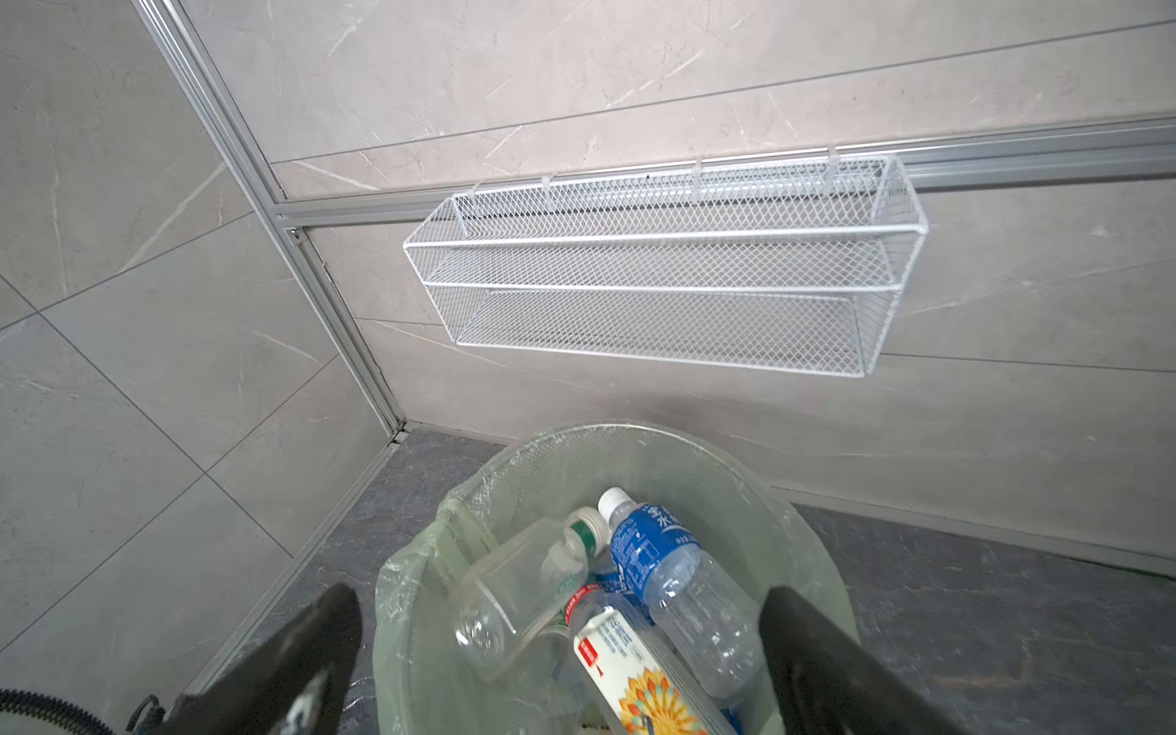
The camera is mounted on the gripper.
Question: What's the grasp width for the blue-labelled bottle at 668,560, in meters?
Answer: Just about 0.063 m.

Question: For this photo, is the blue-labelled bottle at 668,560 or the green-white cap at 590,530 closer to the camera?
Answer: The blue-labelled bottle is closer to the camera.

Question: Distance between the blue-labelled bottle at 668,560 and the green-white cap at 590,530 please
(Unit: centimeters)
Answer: About 8.2 cm, straight-line.

